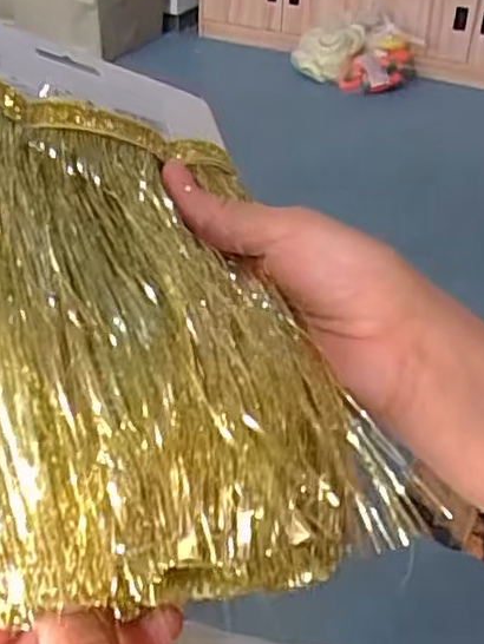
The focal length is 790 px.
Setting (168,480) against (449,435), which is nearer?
(168,480)

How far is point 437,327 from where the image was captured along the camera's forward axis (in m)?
0.306

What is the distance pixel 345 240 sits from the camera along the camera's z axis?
0.982 ft

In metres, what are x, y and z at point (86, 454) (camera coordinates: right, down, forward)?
(-0.041, 0.035, 0.210)

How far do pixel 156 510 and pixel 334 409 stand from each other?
0.301 feet

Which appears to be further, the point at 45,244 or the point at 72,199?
the point at 72,199

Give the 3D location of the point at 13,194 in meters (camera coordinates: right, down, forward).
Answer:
(-0.073, -0.041, 0.247)

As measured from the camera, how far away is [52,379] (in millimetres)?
215

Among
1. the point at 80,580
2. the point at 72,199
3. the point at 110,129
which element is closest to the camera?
the point at 80,580

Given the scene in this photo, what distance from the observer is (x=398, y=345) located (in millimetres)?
301

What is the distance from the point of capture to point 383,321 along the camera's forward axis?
0.299m

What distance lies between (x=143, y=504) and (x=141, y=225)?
10.3 cm

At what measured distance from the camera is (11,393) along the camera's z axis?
0.213m

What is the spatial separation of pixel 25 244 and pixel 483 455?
0.190 metres

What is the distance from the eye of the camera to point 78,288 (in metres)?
0.237

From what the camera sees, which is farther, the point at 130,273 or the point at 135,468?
the point at 130,273

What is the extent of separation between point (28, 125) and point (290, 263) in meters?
0.111

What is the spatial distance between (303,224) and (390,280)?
3.8cm

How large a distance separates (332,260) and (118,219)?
0.083 m

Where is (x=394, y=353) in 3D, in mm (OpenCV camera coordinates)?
(56, 11, 300)

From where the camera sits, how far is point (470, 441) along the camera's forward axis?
1.021 ft

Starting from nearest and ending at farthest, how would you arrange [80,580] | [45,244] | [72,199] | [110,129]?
[80,580], [45,244], [72,199], [110,129]

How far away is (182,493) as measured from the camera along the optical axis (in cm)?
21.8
